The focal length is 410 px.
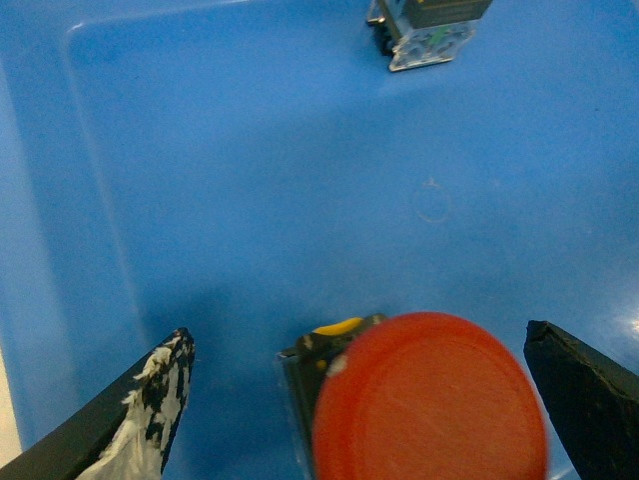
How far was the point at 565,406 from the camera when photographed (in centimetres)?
8.7

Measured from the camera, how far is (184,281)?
0.423 feet

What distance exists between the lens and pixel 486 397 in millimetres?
63

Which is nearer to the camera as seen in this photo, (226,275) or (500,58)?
(226,275)

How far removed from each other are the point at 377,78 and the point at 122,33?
10.0 centimetres

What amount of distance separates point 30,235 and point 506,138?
180 millimetres

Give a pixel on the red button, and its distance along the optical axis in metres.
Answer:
(429, 401), 0.061 metres

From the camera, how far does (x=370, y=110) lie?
163 millimetres

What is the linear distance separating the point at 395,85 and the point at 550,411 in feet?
0.438

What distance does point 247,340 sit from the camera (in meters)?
0.128

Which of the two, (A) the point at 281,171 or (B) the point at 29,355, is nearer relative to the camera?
(B) the point at 29,355

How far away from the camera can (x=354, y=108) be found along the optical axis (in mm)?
162

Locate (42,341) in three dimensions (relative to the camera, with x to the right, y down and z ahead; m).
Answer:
(-0.078, 0.025, 0.110)

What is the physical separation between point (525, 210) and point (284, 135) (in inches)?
4.02

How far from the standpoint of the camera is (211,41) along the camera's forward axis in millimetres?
157

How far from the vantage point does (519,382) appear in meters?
0.066

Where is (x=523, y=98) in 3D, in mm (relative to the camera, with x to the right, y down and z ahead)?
(89, -69, 184)

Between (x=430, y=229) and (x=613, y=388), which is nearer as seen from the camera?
(x=613, y=388)
